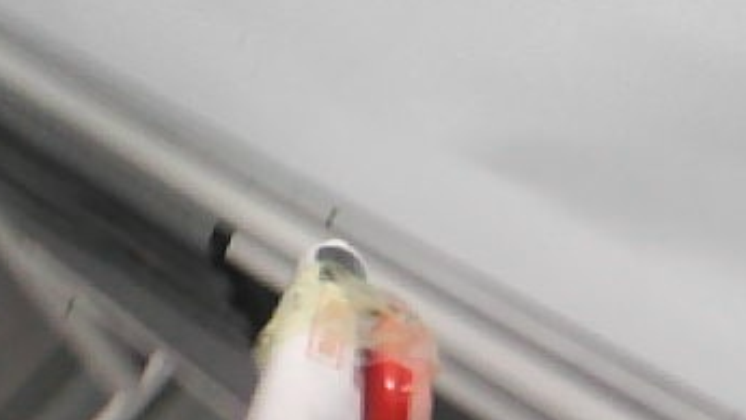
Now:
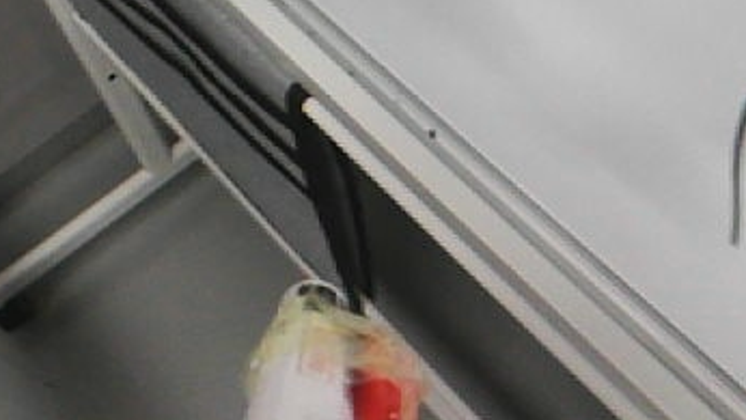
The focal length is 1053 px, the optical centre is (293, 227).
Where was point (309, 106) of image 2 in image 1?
[230, 252]
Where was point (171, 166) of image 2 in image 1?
[144, 393]
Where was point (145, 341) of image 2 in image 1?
out of view
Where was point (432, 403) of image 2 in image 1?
out of view
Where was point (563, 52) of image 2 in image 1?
[402, 72]
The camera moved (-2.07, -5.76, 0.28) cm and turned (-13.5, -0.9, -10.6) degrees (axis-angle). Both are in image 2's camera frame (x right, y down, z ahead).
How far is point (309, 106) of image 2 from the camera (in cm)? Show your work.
Match in image 1: (230, 252)
Lens distortion: small
Corrected for the turn = (230, 252) rotated by (13.5, 0.9, 10.6) degrees = (265, -9)
Disparity in y = -9 - 106 = -115 px
Pixels from centre = -9 - 227 = -236 px
Depth = (focal length * move down - pixels from centre * move ahead) / disparity = (1053 * (-5.76) - (-236) * 0.28) / (-115) = (-6065.28 - (-66.08)) / (-115) = -5999.2 / (-115) = 52.2 cm
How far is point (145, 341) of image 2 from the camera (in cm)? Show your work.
Match in image 1: out of view, so can't triangulate
Depth ~ 130.8 cm
